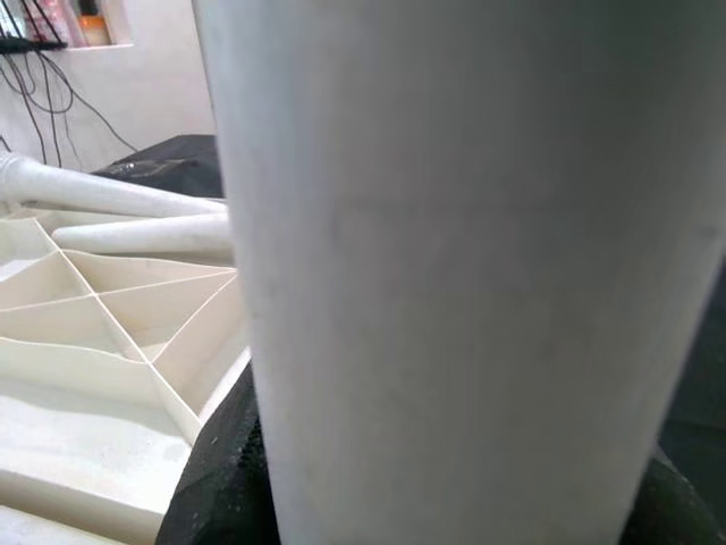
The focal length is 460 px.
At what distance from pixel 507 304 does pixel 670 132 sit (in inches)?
0.87

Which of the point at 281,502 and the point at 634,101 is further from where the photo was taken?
the point at 281,502

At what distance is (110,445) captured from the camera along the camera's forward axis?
0.593 feet

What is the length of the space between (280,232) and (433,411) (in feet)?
0.087

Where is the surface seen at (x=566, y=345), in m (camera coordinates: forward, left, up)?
(0.049, -0.022, -0.008)

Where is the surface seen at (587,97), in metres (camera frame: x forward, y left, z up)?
(0.041, -0.020, 0.015)

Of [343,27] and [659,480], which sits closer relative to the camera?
[343,27]

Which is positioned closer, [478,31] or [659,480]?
[478,31]

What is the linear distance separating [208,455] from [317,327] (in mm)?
27

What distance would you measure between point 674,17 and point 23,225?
0.399m

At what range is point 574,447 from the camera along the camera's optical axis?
5.5 centimetres

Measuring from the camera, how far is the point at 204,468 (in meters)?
0.062

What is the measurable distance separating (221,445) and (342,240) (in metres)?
0.036

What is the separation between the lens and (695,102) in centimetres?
4.3

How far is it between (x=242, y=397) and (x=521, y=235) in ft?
0.161

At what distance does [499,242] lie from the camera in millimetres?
45

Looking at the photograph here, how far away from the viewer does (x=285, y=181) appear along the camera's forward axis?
48 mm

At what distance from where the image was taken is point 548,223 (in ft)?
0.145

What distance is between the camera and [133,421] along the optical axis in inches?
7.55

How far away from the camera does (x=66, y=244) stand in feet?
1.065

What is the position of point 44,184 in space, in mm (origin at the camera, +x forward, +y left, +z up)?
(350, 244, 64)
